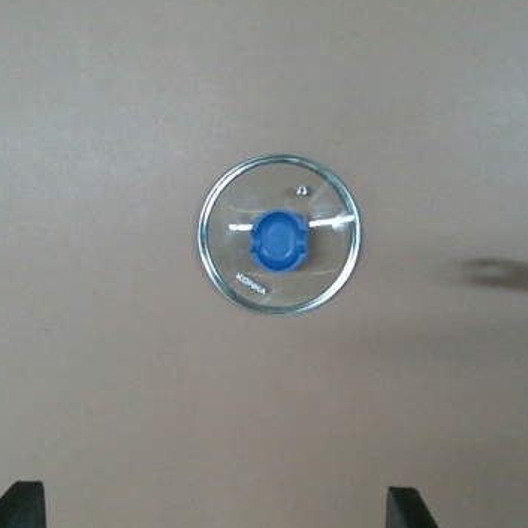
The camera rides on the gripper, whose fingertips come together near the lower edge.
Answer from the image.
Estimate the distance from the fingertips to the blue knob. 428 mm
